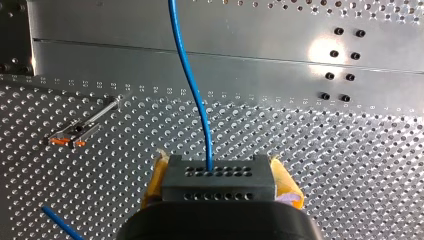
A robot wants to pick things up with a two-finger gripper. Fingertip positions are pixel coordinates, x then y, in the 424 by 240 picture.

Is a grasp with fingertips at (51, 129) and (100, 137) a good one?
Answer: Yes

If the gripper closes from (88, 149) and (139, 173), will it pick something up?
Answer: No

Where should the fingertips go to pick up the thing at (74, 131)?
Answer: [[52, 129], [99, 134]]

